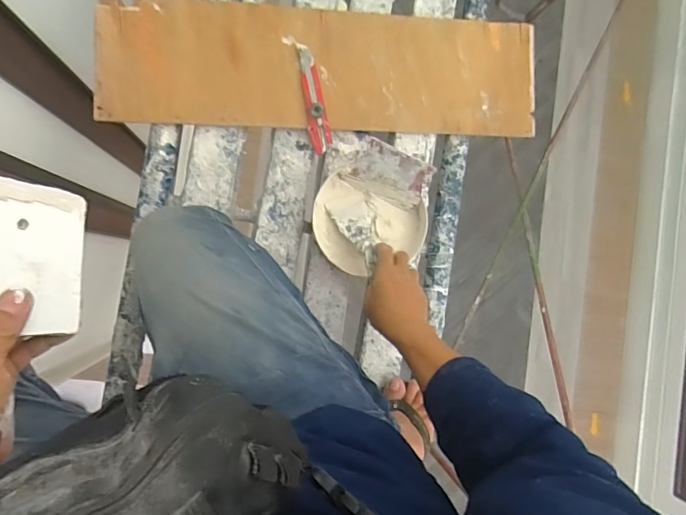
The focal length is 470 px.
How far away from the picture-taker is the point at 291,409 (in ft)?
1.414

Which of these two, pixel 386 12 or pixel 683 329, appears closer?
pixel 386 12

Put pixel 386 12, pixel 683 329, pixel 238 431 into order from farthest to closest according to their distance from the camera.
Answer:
1. pixel 683 329
2. pixel 386 12
3. pixel 238 431

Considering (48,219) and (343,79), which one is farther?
(343,79)

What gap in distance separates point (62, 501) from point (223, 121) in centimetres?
59.6

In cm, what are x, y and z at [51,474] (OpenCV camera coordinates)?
(-13.0, 9.6, 20.7)

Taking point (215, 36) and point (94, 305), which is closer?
point (215, 36)

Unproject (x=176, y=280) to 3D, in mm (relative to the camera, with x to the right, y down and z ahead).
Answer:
(-184, 26, 515)

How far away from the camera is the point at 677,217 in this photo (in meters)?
2.335

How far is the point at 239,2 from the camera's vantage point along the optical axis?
704 mm

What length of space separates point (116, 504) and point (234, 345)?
0.280m

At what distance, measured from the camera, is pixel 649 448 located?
2.319 metres

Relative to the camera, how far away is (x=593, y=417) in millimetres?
2488

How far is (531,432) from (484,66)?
0.611 meters

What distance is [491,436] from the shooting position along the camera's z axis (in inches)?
14.30

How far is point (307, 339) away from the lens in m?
0.495

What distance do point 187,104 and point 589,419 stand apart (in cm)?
264.2

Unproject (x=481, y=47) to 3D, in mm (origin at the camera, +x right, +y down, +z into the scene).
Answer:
(227, -345, 763)

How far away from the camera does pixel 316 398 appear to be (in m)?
0.445

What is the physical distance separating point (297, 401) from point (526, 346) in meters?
2.341

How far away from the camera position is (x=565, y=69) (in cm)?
250.1

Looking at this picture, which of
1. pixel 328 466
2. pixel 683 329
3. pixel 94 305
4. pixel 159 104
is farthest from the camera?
pixel 683 329

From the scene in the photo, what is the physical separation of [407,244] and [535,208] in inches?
77.40
